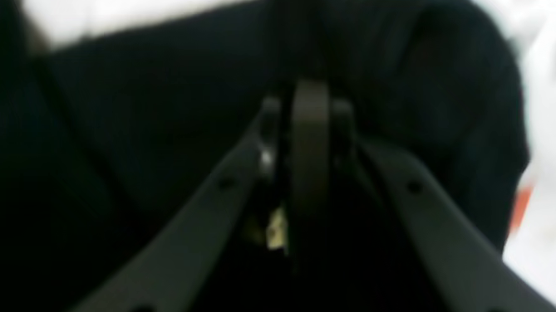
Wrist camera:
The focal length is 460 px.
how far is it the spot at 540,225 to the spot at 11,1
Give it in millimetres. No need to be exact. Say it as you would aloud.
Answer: One hundred forty-six millimetres.
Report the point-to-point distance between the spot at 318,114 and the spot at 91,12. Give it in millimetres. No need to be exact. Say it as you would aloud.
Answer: Sixty-five millimetres.
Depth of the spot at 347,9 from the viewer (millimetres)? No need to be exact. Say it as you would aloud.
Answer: One hundred six millimetres.
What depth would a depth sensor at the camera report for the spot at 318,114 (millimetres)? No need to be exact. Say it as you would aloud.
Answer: Ninety-four millimetres.
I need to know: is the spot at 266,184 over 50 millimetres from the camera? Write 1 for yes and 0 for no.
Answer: 1
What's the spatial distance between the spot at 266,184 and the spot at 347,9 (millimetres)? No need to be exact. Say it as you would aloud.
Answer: Forty-six millimetres.
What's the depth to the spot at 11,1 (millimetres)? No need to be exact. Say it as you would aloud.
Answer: One hundred fifteen millimetres.
